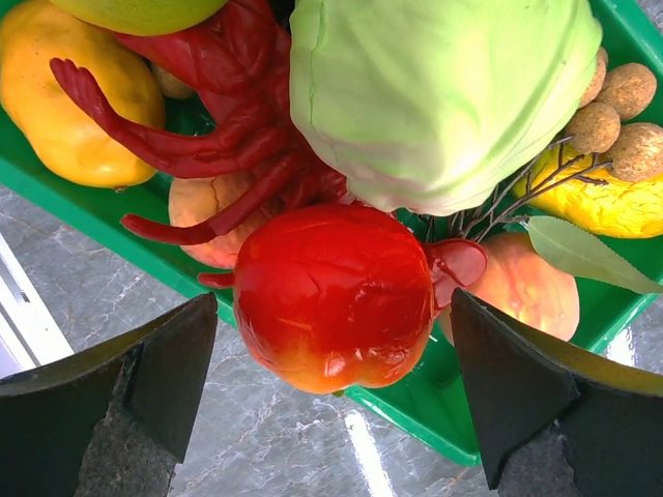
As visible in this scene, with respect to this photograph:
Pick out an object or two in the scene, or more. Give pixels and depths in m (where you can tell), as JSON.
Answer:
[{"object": "yellow fruit", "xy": [69, 106]}, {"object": "shiny red fruit", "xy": [333, 296], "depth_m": 0.130}]

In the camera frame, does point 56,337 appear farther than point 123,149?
Yes

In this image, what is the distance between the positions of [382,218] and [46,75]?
15.4cm

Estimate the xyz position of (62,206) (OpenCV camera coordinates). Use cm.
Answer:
(-12.8, -2.0, 18.7)

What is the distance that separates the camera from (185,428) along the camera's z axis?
0.118 m

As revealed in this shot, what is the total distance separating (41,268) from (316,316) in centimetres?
22.4

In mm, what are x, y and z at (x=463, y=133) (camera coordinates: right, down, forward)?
(33, -31, 107)

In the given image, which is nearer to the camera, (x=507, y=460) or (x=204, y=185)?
(x=507, y=460)

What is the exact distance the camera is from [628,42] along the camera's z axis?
7.66 inches

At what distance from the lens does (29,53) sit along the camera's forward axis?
0.169m

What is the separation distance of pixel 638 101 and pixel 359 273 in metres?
0.168

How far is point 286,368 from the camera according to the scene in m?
0.136

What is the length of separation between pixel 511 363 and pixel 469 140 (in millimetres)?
59

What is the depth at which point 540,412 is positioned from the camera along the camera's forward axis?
83mm

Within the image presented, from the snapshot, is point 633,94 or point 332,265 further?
point 633,94

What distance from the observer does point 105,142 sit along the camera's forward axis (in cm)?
18.0

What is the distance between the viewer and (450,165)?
0.373 ft

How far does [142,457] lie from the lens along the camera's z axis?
0.091 m
